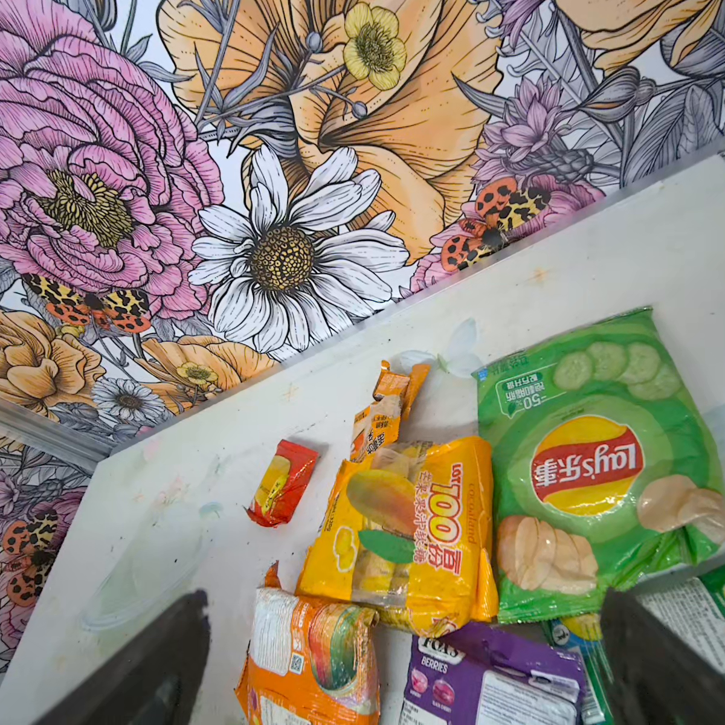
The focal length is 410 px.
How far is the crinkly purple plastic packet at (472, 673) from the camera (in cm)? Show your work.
Physical size ~ 12.4 cm
Edges: (408, 673), (583, 673)
Size in the image = 583 - 408 = 175 px
Depth = focal length * physical size / size in the image = 410 * 12.4 / 175 = 29.1 cm
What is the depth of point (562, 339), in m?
0.384
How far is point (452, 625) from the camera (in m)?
0.297
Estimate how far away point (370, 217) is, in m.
0.506
